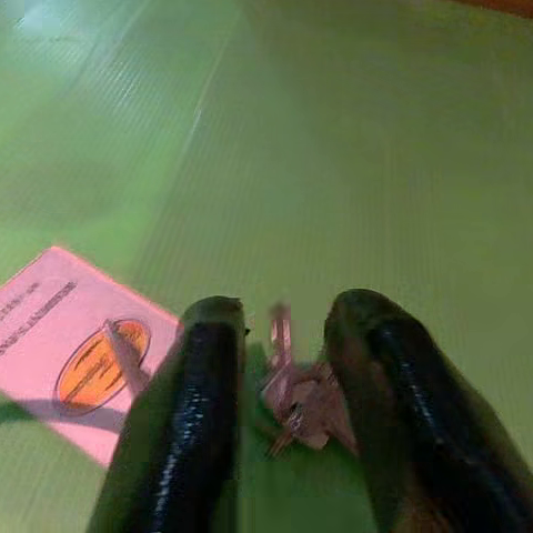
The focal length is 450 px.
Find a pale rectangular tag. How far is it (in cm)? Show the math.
Pixel: (57, 344)
Endpoints: (20, 405), (112, 278)
Size in pixels = √((112 − 20)² + (405 − 278)²) = 157 px
Real size ≈ 5.4 cm
Distance from the camera = focal length × real size ÷ size in pixels = 450 × 5.4 ÷ 157 = 15.5 cm
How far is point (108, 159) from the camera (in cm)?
21.6
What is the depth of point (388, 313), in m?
0.081
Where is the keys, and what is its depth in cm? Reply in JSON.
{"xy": [298, 400], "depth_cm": 15.2}
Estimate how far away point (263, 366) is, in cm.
16.3
